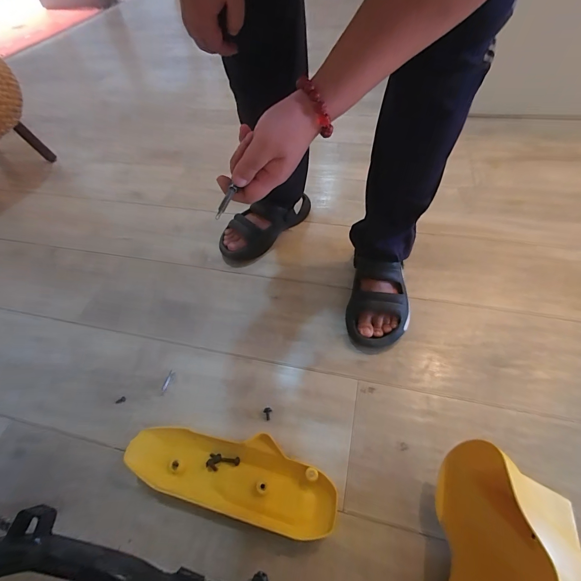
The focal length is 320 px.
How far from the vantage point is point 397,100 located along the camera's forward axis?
1.608 feet

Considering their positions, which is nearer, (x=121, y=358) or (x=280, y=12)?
(x=280, y=12)

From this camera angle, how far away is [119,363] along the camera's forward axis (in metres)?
0.612

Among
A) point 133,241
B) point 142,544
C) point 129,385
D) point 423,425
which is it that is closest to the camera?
point 142,544

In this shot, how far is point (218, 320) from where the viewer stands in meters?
0.659

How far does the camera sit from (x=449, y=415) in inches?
20.10

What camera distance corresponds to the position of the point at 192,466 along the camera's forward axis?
0.484m

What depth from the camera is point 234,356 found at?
1.956 ft

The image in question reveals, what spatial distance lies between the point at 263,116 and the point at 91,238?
0.736 meters

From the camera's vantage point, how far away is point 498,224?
753 mm

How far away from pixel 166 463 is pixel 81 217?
76.3cm

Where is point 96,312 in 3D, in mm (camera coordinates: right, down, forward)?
(-420, 49, 687)

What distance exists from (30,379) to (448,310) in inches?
32.22

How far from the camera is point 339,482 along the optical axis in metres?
0.468

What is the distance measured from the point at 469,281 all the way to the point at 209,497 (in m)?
0.617

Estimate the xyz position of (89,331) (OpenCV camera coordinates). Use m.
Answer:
(-0.418, 0.085, 0.660)

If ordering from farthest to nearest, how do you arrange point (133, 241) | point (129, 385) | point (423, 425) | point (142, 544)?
point (133, 241) → point (129, 385) → point (423, 425) → point (142, 544)

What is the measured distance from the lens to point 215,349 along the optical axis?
61.9 cm

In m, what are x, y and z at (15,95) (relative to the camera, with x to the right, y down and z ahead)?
(-0.804, -0.569, 0.927)

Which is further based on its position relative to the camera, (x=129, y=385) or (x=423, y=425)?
(x=129, y=385)

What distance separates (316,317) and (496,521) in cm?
39.2

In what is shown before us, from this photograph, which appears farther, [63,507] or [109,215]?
[109,215]

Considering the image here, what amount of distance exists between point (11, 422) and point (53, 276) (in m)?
0.350
